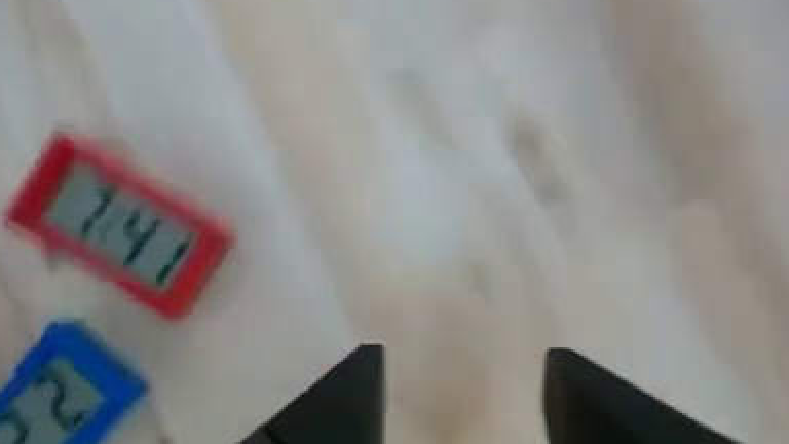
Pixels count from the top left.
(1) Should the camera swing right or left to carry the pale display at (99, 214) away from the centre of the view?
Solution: Right
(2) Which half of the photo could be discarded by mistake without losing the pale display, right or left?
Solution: Right
